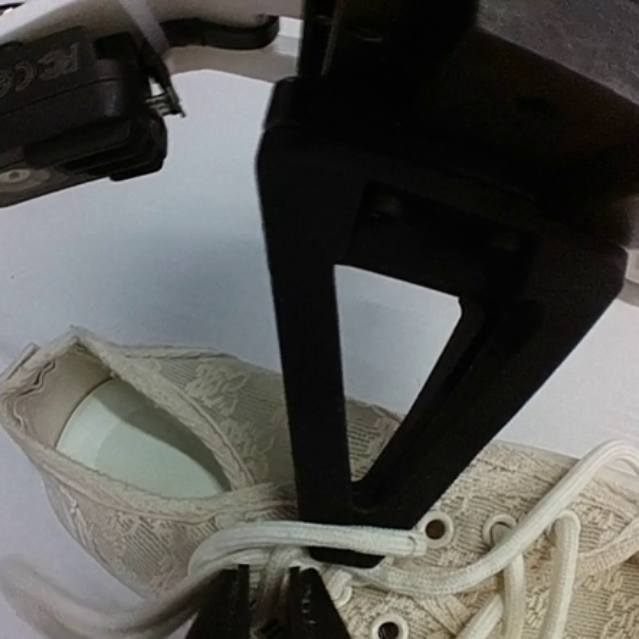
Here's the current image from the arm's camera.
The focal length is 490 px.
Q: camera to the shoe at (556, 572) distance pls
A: 85 mm
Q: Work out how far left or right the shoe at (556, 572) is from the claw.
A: 60 mm right
